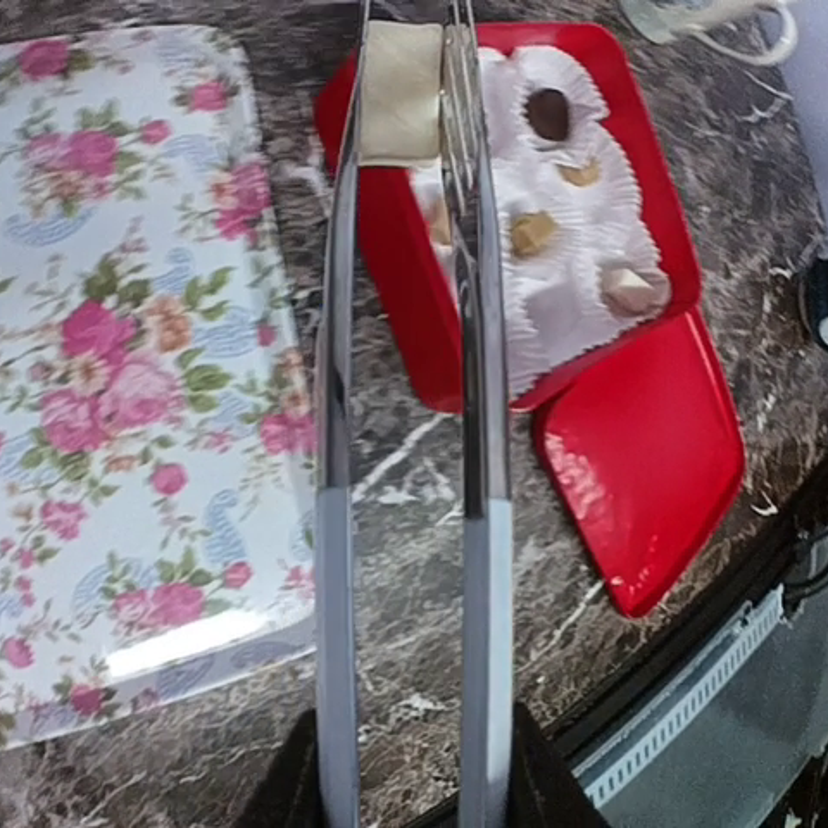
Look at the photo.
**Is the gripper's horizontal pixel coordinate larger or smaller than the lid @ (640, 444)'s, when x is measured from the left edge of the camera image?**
Smaller.

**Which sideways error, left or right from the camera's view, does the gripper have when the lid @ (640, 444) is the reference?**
Left.

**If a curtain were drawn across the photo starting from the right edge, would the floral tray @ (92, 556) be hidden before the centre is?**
No.

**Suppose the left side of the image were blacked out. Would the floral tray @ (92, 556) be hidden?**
Yes.

